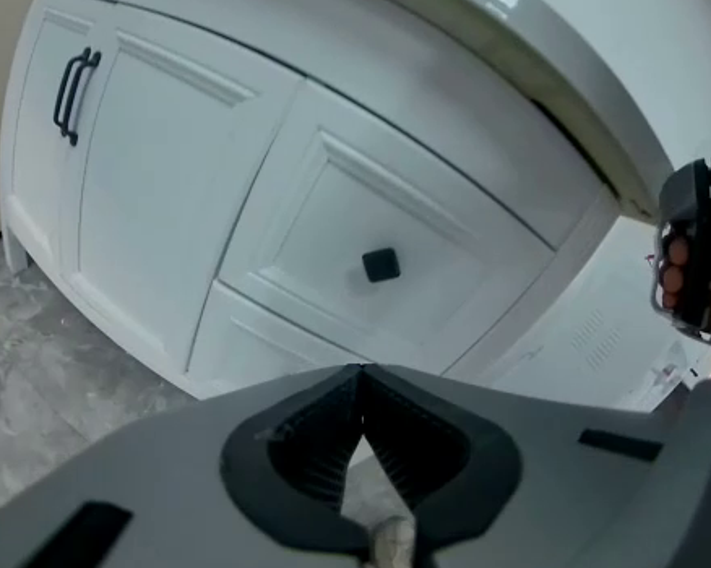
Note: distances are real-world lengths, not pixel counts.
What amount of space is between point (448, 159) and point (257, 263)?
8.52 inches

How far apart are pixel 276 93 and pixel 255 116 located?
0.096 feet

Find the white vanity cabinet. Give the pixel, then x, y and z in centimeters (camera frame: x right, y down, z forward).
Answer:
(166, 208), at (-22.0, -8.1, 23.4)

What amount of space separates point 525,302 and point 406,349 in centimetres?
14.4

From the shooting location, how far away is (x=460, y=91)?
153 mm

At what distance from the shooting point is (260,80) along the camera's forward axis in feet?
0.56

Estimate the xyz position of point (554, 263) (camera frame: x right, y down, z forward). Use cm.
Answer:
(21.0, -1.6, 21.7)

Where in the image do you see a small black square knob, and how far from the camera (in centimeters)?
(380, 263), 22.5 centimeters

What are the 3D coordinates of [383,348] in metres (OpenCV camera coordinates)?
(0.033, 0.076, 0.286)

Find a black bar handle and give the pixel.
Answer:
(72, 93)

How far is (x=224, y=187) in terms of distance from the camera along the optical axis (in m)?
0.22

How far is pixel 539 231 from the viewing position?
0.20 metres

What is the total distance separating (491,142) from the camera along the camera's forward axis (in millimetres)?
169

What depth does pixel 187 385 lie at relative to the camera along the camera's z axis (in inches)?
14.26

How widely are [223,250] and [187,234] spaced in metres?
0.05

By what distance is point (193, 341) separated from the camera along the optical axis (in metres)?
0.32

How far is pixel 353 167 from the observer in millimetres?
203

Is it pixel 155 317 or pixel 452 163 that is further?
pixel 155 317

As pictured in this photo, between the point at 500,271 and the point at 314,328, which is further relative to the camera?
the point at 314,328

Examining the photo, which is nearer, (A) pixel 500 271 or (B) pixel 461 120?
(B) pixel 461 120
